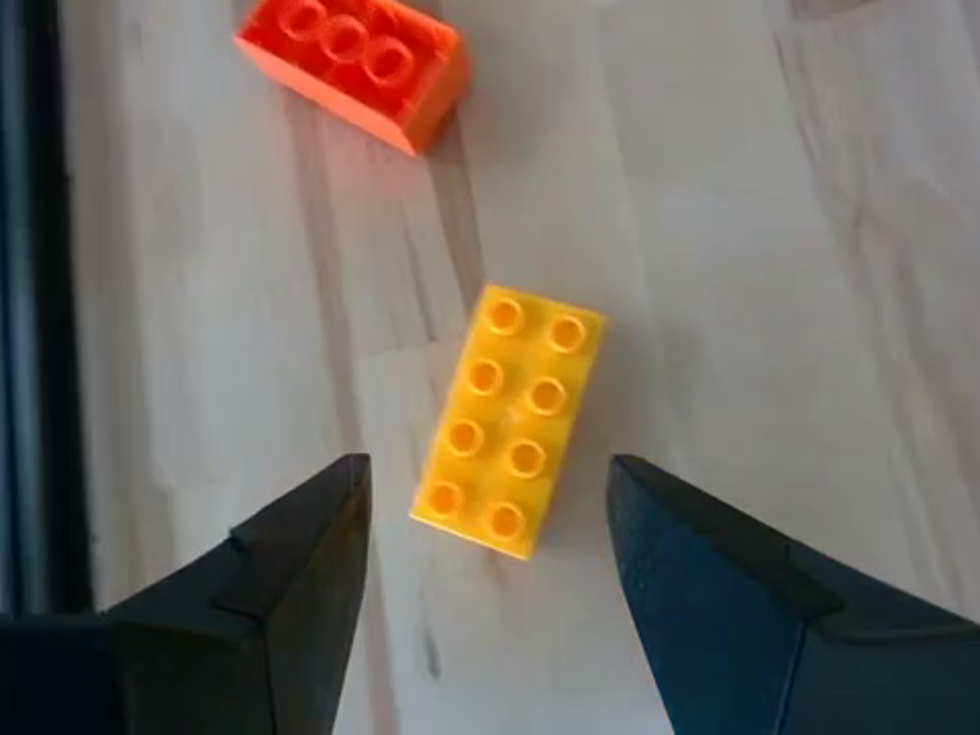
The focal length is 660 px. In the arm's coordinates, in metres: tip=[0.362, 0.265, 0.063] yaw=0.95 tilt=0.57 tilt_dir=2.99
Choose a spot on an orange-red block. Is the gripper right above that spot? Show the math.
Orange-red block: pixel (356, 64)
Where the gripper would land: (546, 484)
Error right in the image ≈ -0.052 m
Error up in the image ≈ 0.120 m
Image right, in the arm's axes = (cos(yaw), sin(yaw)) = (cos(0.95), sin(0.95)) = (0.582, 0.813)
Image up, in the arm's axes = (-sin(yaw), cos(yaw)) = (-0.813, 0.582)
Move = error right · image right + error up · image up = -0.052 · (0.582, 0.813) + 0.120 · (-0.813, 0.582) = (-0.128, 0.028) m
New position = tip + move = (0.362, 0.265) + (-0.128, 0.028) = (0.234, 0.293) m
Length of the move = √((-0.128)² + 0.028²) = 0.131 m
Lined up (within 0.02 m)? 0.131 ≥ 0.02, so no
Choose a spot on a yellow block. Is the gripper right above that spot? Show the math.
Yellow block: pixel (507, 417)
Where the gripper would land: (546, 484)
Error right in the image ≈ -0.009 m
Error up in the image ≈ 0.017 m
Image right, in the arm's axes = (cos(yaw), sin(yaw)) = (cos(0.95), sin(0.95)) = (0.582, 0.813)
Image up, in the arm's axes = (-sin(yaw), cos(yaw)) = (-0.813, 0.582)
Move = error right · image right + error up · image up = -0.009 · (0.582, 0.813) + 0.017 · (-0.813, 0.582) = (-0.019, 0.003) m
New position = tip + move = (0.362, 0.265) + (-0.019, 0.003) = (0.343, 0.268) m
Length of the move = √((-0.019)² + 0.003²) = 0.019 m
Lined up (within 0.02 m)? 0.019 < 0.02, so yes
